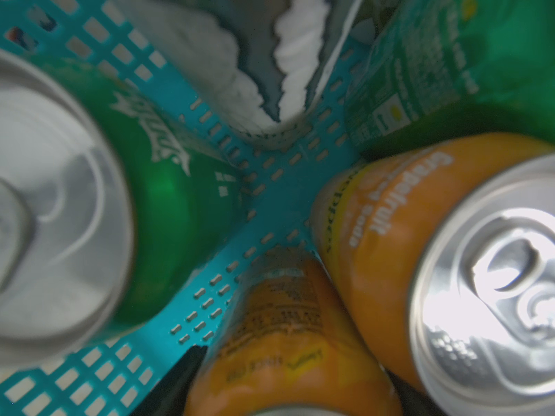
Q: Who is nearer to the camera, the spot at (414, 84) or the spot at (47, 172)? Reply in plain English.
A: Looks like the spot at (47, 172).
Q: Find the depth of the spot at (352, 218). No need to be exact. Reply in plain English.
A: Somewhere near 7 cm.
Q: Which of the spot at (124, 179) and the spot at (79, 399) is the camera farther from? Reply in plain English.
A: I think the spot at (79, 399).
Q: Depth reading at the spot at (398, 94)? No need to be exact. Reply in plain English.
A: I'd estimate 8 cm.
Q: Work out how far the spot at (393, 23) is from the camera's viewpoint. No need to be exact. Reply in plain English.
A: Around 9 cm.
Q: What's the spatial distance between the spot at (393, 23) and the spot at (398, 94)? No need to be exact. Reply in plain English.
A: Best guess: 3 cm.
